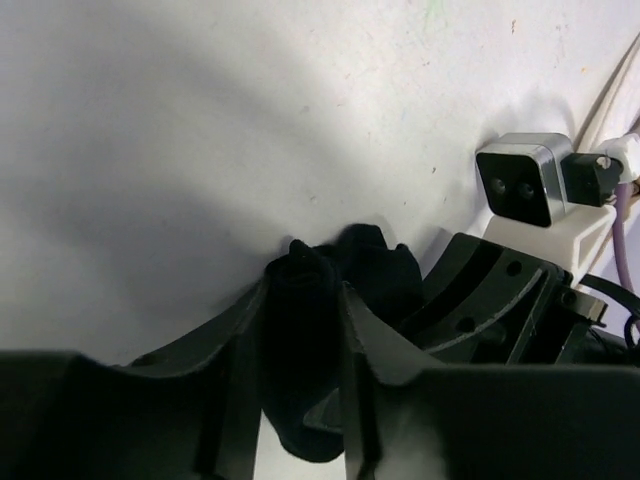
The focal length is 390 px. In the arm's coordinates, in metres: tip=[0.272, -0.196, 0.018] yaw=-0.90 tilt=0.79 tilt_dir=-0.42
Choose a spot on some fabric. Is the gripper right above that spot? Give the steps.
Fabric: pixel (301, 325)
Spot straight below the gripper: (303, 289)
Offset right in the picture: about -0.009 m
Offset up in the picture: about -0.005 m
Picture right, in the arm's axes = (cos(yaw), sin(yaw)) = (cos(-0.90), sin(-0.90)) = (0.622, -0.783)
Picture up, in the arm's axes = (-sin(yaw), cos(yaw)) = (0.783, 0.622)
Move = offset right * picture right + offset up * picture up = -0.009 * (0.622, -0.783) + (-0.005) * (0.783, 0.622) = (-0.010, 0.004) m
Target = tip + move = (0.272, -0.196) + (-0.010, 0.004) = (0.262, -0.192) m
Distance to move = sqrt((-0.010)^2 + 0.004^2) = 0.011 m
Lined up (within 0.02 m)? 0.011 < 0.02, so yes
